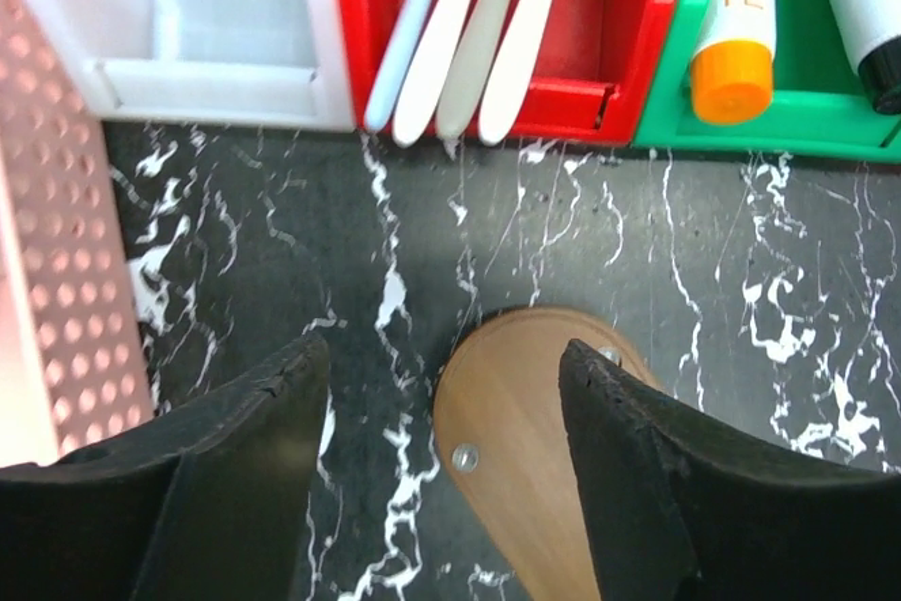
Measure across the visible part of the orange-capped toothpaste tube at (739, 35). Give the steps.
True size ≈ 2.6 cm
Opposite edges: (701, 33), (775, 38)
Size in pixels = √((775 − 701)² + (38 − 33)²) = 74 px
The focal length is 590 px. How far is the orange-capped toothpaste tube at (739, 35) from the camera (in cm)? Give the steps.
Distance = focal length × true size ÷ size in pixels = 590 × 2.6 ÷ 74 = 20.7 cm
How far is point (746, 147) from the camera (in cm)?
24.8
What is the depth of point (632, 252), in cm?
28.3
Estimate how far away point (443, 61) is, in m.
0.232
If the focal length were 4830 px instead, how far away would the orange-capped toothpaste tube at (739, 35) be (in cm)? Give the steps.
Distance = focal length × true size ÷ size in pixels = 4830 × 2.6 ÷ 74 = 169.7 cm
